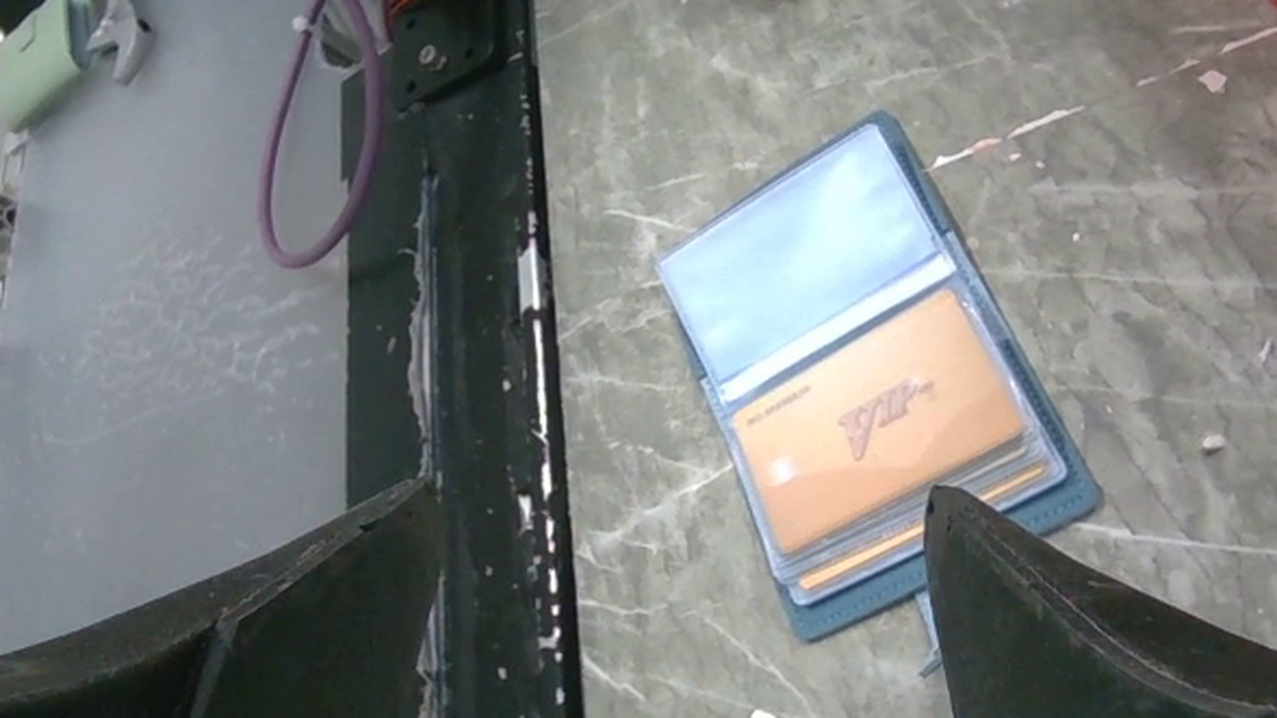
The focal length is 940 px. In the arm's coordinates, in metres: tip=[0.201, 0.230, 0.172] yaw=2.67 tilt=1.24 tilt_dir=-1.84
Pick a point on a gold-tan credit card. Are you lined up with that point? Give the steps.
Gold-tan credit card: pixel (903, 406)
Going straight down, the gripper lands at: (971, 595)
Error right in the picture ~ -0.013 m
Error up in the picture ~ 0.058 m
Picture right, in the arm's axes = (cos(yaw), sin(yaw)) = (cos(2.67), sin(2.67)) = (-0.891, 0.454)
Picture up, in the arm's axes = (-sin(yaw), cos(yaw)) = (-0.454, -0.891)
Move = error right * picture right + error up * picture up = -0.013 * (-0.891, 0.454) + 0.058 * (-0.454, -0.891) = (-0.015, -0.058) m
Goal = tip + move = (0.201, 0.230) + (-0.015, -0.058) = (0.186, 0.172) m
Distance to move = sqrt((-0.015)**2 + (-0.058)**2) = 0.060 m
Lined up (within 0.02 m)? 0.060 >= 0.02, so no
